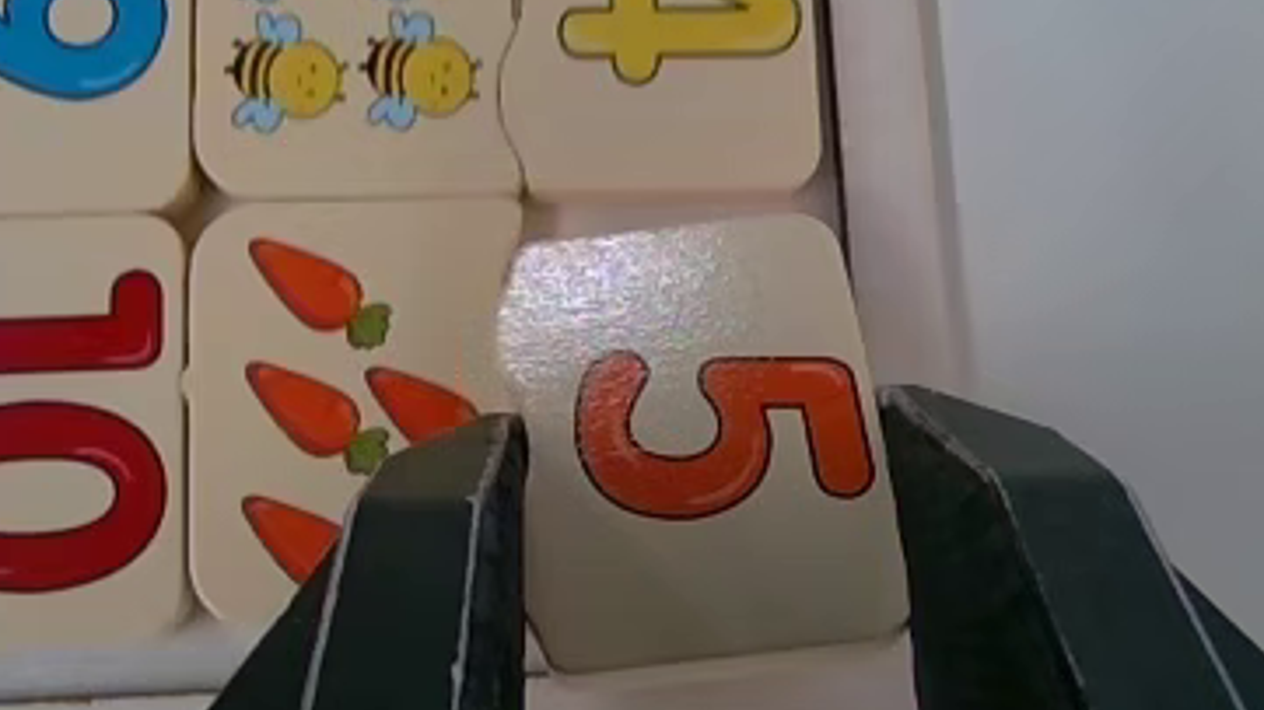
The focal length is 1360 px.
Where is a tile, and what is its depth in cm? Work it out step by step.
Location: (712, 501)
Edges: (672, 232), (724, 656)
Size in pixels = sqrt((724 - 672)^2 + (656 - 232)^2) = 427 px
Actual size: about 3.2 cm
Distance = focal length * actual size / size in pixels = 1360 * 3.2 / 427 = 10.2 cm
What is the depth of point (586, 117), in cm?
11.9
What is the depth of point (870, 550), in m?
0.10
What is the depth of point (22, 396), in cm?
11.3
